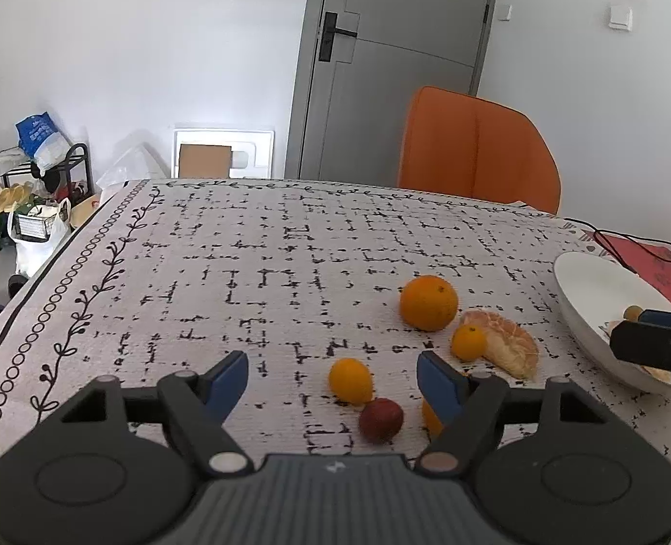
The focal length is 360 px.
From the lens, pixel column 405, row 179 is about 0.68m away.
From the lens, pixel column 358, row 49 is about 1.38m away.
From the lens, pixel column 89, row 228 is about 0.30m away.
From the lens, pixel column 382, row 101 is about 1.53m away.
From the lens, pixel column 373, row 509 is about 0.05m away.
From the lens, pixel column 365, row 371 is about 0.19m away.
Pixel column 506, row 74 sits 1.31m from the camera.
